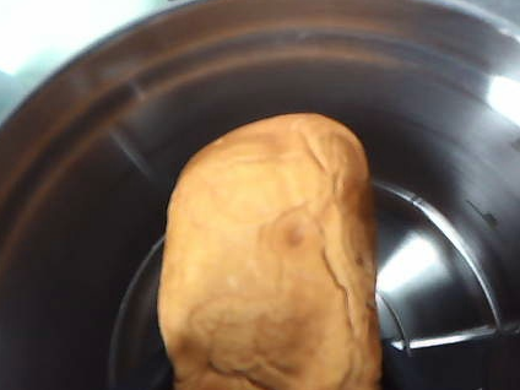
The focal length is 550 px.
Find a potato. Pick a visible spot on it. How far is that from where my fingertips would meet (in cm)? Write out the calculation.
Where the fingertips would meet: at (280, 361), depth: about 12.3 cm
Potato: at (272, 318), depth: about 10.6 cm
Forward = object depth - fingertip depth = 10.6 - 12.3 = -1.7 cm
Right of the fingertips: about -0.2 cm
Down from the fingertips: about -1.2 cm
Straight-line distance = sqrt(forward^2 + right^2 + down^2) = sqrt((-1.7)^2 + (-0.2)^2 + (-1.2)^2) = 2.1 cm
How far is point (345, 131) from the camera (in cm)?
11.8
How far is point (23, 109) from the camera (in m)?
0.118
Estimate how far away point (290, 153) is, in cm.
11.3
